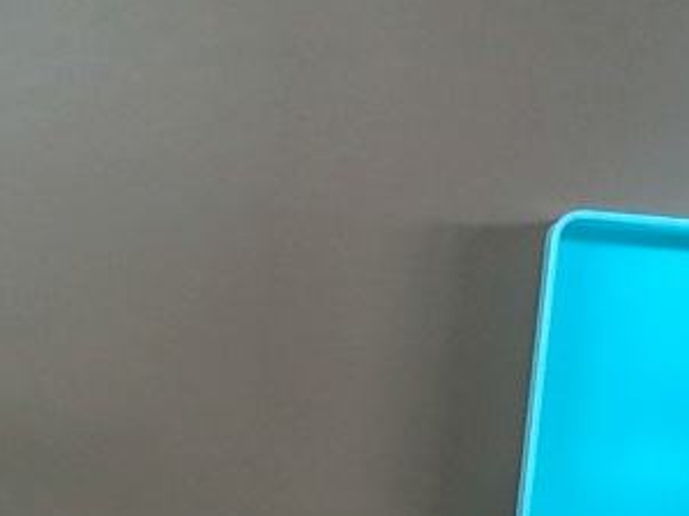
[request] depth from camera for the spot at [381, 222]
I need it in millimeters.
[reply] About 550 millimetres.
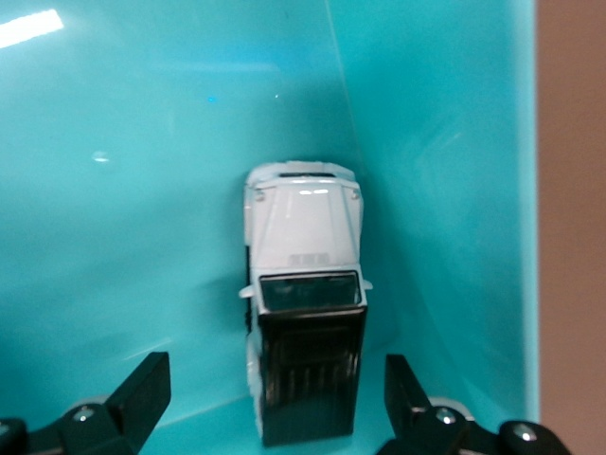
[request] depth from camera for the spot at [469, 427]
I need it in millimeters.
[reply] About 100 millimetres.
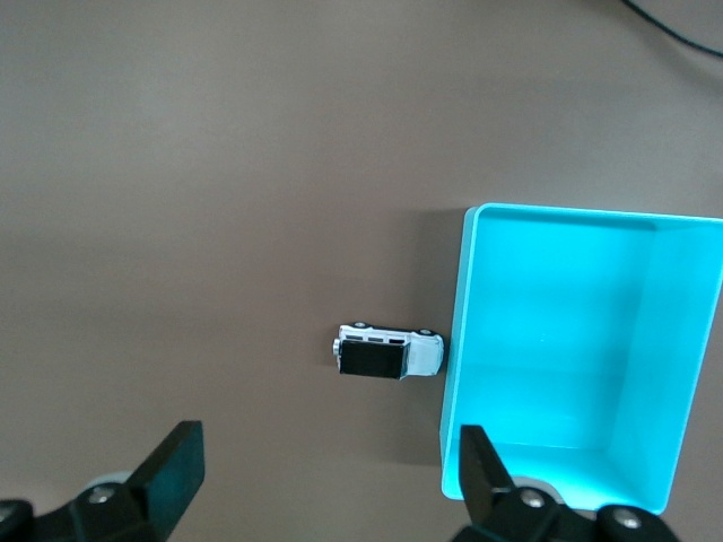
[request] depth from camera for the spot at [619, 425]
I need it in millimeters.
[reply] About 540 millimetres.
